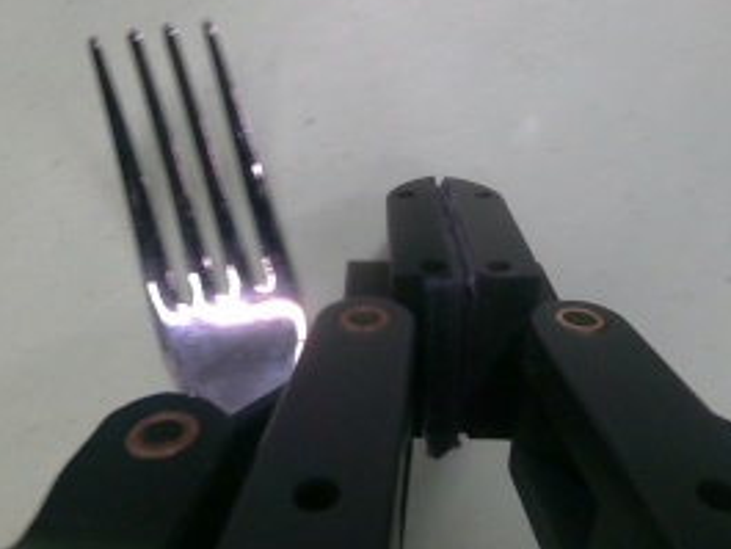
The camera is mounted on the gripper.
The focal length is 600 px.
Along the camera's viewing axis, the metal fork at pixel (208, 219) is 4 inches out.
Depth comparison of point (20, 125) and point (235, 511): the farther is point (20, 125).
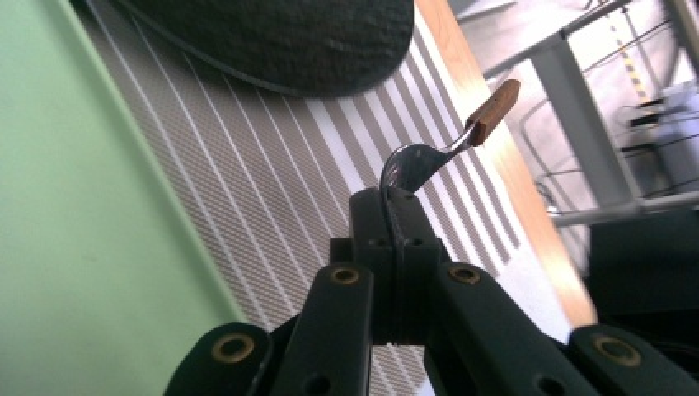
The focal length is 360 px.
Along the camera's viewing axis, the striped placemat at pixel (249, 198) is 6 inches out.
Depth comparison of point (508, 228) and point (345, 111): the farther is point (508, 228).
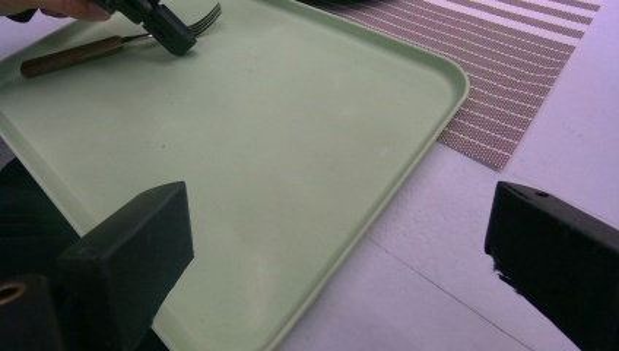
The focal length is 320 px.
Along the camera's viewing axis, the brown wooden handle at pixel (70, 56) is 12 inches out.
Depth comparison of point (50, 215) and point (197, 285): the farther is point (50, 215).
